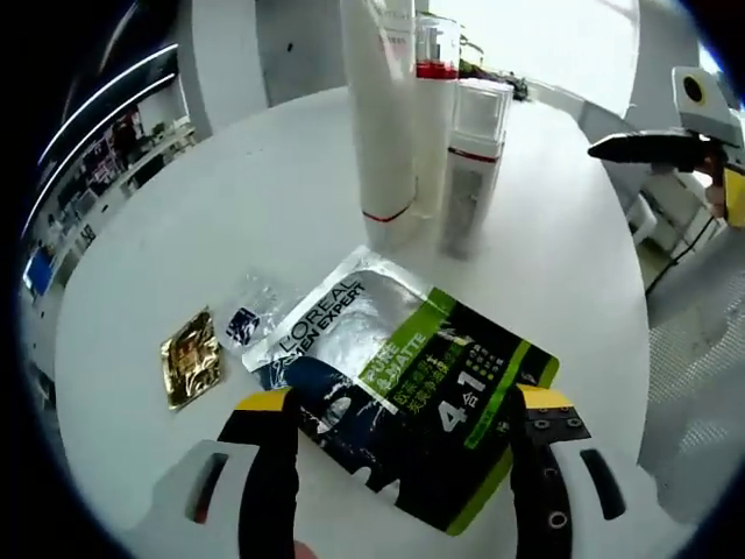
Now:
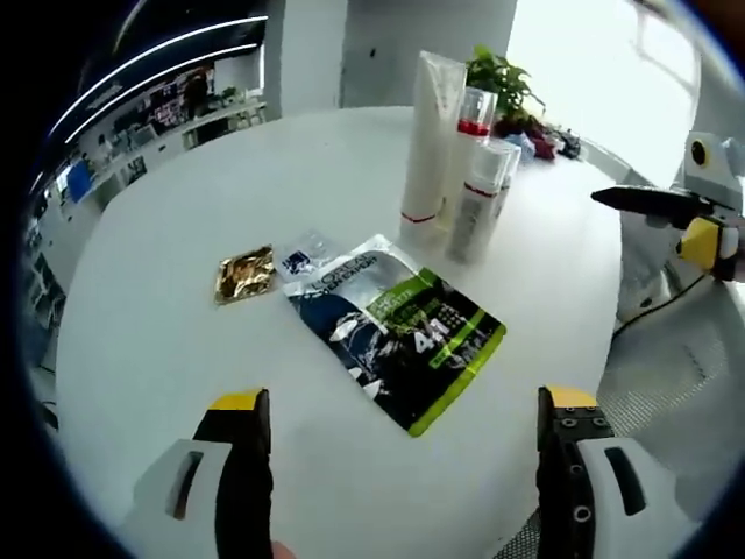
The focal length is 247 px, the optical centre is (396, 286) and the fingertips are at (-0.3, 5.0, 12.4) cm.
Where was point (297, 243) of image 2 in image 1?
[238, 295]
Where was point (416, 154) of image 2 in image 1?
[366, 123]
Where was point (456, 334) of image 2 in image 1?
[496, 389]
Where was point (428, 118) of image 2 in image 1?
[375, 69]
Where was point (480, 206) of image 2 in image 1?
[481, 179]
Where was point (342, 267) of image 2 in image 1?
[317, 308]
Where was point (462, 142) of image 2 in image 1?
[427, 92]
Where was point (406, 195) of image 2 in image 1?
[364, 185]
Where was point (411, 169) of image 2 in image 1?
[363, 147]
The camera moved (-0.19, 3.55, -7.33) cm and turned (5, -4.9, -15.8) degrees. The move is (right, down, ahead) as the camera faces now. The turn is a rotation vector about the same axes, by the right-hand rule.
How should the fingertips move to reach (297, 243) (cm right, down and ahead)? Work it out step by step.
In image 1: (238, 295)
Lens distortion: significant, but it mostly cancels in the depth
Corrected for the turn = (238, 295) rotated by (-5, 4.9, 15.8) degrees = (267, 277)
Shift in y = 277 - 243 = 34 px
Pixels from centre = 277 - 286 = -9 px
Depth = (focal length × move down - pixels from centre × move ahead) / shift = (247 × 3.55 - (-9) × (-7.33)) / 34 = (876.85 - 65.97) / 34 = 810.88 / 34 = 23.8 cm
Right of the camera ≈ -10.3 cm
Down from the camera ≈ -4.4 cm
Offset = (right, down, depth) - fingertips = (-10.3, -4.4, 23.8) - (-0.3, 5.0, 12.4) = (-10.0, -9.4, 11.4) cm
Between the fingers? no
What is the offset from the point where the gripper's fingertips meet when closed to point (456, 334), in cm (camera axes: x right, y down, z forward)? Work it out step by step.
In image 1: (496, 389)
Lens distortion: significant, but it mostly cancels in the depth
Corrected for the turn = (496, 389) rotated by (-5, 4.9, 15.8) degrees = (489, 448)
Shift in y = 448 - 334 = 114 px
Pixels from centre = 448 - 286 = 162 px
Depth = (focal length × move down - pixels from centre × move ahead) / shift = (247 × 3.55 - 162 × (-7.33)) / 114 = (876.85 - (-1187.46)) / 114 = 2064.31 / 114 = 18.1 cm
Right of the camera ≈ 4.6 cm
Down from the camera ≈ 3.7 cm
Offset = (right, down, depth) - fingertips = (4.6, 3.7, 18.1) - (-0.3, 5.0, 12.4) = (4.9, -1.3, 5.7) cm
Between the fingers? no
